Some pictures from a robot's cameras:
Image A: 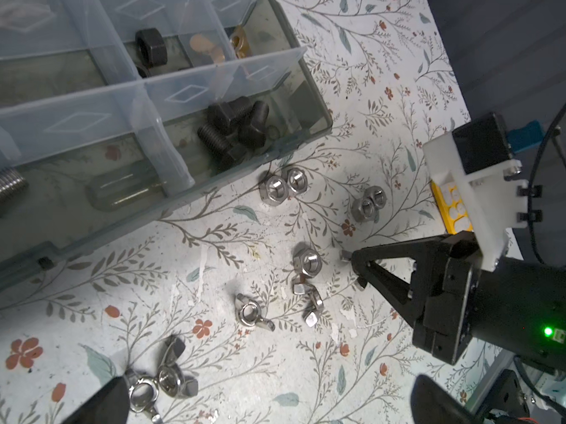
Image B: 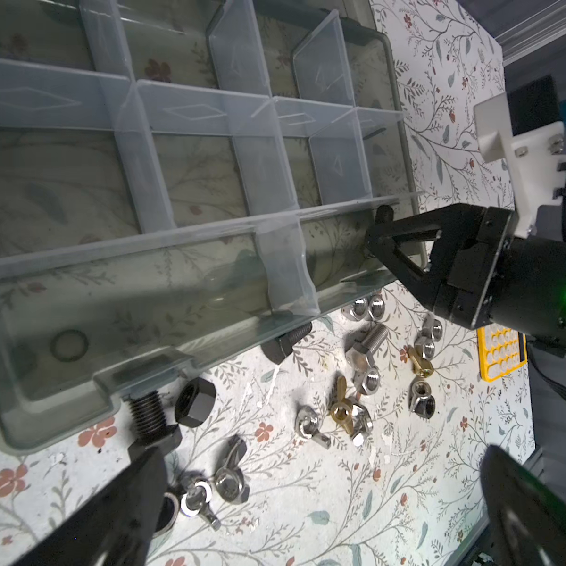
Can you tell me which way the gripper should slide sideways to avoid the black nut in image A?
Right
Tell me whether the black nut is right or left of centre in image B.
Left
